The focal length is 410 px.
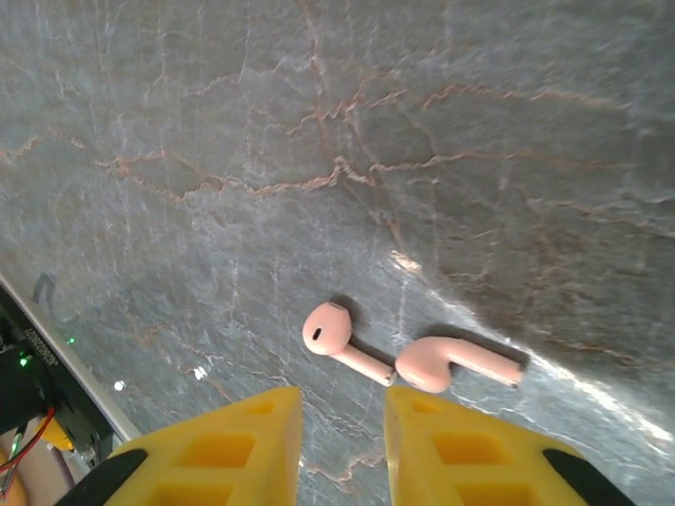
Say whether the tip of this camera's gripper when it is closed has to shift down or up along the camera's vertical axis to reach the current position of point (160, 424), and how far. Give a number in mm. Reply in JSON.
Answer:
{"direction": "down", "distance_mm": 73}

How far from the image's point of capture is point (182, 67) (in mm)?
147

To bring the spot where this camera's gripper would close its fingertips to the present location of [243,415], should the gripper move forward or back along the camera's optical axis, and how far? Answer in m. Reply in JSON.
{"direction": "back", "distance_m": 0.019}

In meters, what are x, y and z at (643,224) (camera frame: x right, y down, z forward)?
(0.060, -0.005, 0.081)

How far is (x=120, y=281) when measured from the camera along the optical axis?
22.7 cm

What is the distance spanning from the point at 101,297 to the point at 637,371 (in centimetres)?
26.5

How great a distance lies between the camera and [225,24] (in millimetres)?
129

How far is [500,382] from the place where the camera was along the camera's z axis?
4.28 inches

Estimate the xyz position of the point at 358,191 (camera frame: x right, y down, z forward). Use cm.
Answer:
(0.5, -1.7, 11.8)

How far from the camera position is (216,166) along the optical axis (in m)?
0.15

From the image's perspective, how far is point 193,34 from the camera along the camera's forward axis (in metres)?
0.14

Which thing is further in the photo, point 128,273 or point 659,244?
point 128,273

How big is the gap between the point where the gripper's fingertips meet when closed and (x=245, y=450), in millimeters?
30

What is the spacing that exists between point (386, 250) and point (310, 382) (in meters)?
0.07

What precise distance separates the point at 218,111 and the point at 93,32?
83mm

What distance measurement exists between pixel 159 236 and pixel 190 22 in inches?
3.66

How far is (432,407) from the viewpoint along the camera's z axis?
78mm

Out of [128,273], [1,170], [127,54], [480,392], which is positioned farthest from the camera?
[1,170]

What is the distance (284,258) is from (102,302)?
0.17m

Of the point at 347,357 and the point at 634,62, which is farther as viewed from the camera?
the point at 347,357

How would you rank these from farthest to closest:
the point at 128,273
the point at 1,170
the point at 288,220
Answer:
the point at 1,170, the point at 128,273, the point at 288,220

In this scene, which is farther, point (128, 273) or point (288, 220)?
point (128, 273)

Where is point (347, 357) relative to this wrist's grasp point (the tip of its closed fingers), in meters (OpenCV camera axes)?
(0.001, -0.001, 0.038)

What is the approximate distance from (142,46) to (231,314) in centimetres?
11.0

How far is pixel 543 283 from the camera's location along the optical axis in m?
0.10

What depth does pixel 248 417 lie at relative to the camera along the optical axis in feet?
0.24

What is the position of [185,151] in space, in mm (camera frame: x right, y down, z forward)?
(-61, -38, 159)
